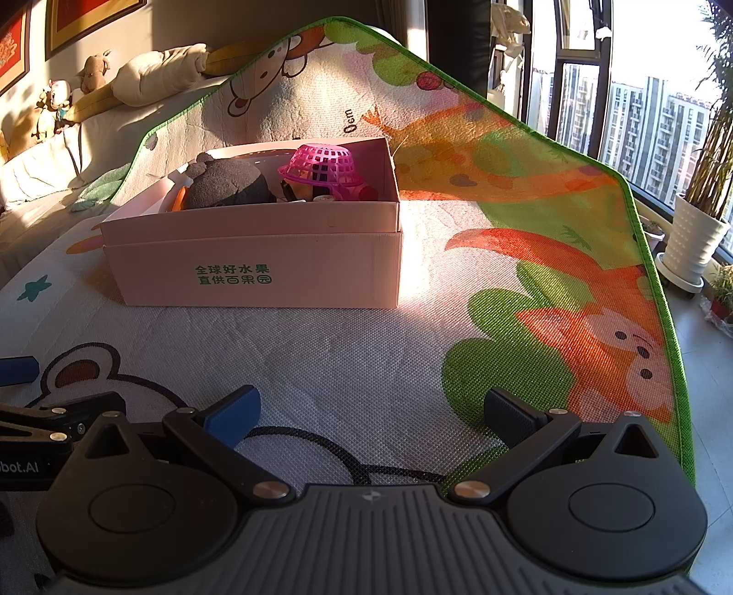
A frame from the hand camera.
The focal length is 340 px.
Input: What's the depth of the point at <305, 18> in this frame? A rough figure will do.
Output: 880 millimeters.
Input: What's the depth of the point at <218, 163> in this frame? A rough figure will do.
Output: 249 millimeters.
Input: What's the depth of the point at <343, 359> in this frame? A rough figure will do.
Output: 176 millimeters.
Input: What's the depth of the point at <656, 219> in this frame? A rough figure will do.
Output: 1454 millimeters.
